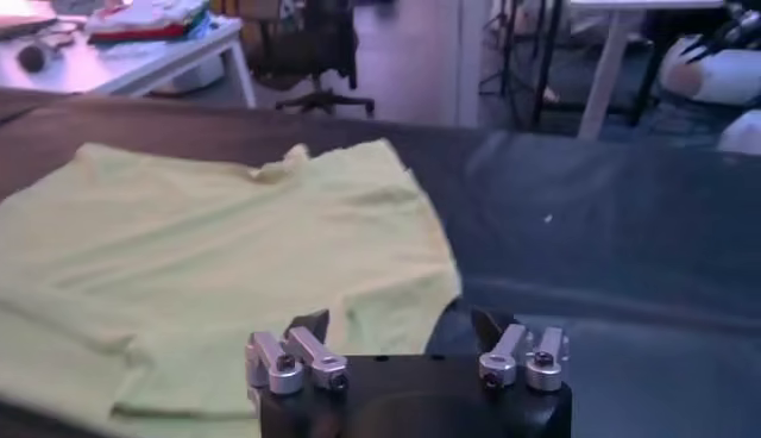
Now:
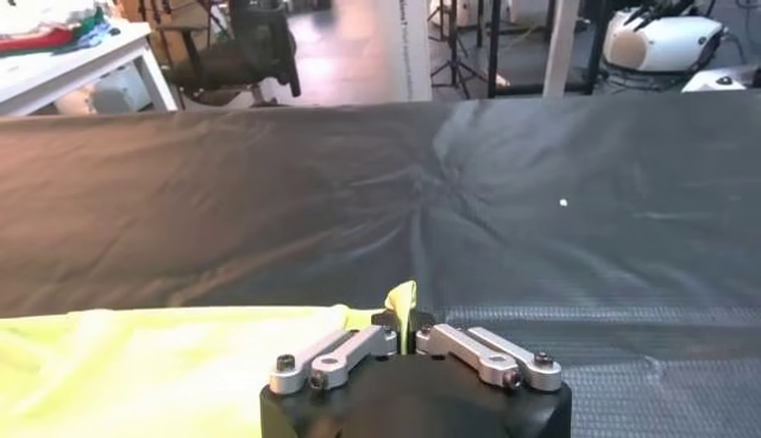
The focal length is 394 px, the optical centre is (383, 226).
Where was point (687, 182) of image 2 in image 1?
[639, 218]
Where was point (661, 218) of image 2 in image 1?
[611, 239]
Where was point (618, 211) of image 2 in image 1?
[583, 231]
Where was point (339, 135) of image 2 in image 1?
[397, 148]
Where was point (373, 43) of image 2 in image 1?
[431, 43]
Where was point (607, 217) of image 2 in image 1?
[574, 234]
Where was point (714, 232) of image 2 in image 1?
[642, 253]
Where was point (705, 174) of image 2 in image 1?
[654, 214]
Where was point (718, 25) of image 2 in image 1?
out of view
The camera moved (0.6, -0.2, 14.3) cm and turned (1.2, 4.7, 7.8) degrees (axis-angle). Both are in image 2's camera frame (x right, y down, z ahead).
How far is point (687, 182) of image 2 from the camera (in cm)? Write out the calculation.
In image 1: (639, 218)
Lens distortion: small
With the camera's turn undone = (639, 218) rotated by (-1.2, -4.7, -7.8) degrees = (592, 196)
Shift in x = 592 - 687 = -95 px
Pixels from centre = 592 - 383 = 209 px
Depth = (focal length * move right - pixels from centre * move ahead) / shift = (394 * 0.6 - 209 * 14.3) / (-95) = (236.4 - 2988.7) / (-95) = -2752.3 / (-95) = 29.0 cm
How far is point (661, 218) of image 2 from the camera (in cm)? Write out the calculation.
In image 1: (611, 239)
Lens distortion: small
With the camera's turn undone = (611, 239) rotated by (-1.2, -4.7, -7.8) degrees = (570, 219)
Shift in x = 570 - 661 = -91 px
Pixels from centre = 570 - 383 = 187 px
Depth = (focal length * move right - pixels from centre * move ahead) / shift = (394 * 0.6 - 187 * 14.3) / (-91) = (236.4 - 2674.1) / (-91) = -2437.7 / (-91) = 26.8 cm
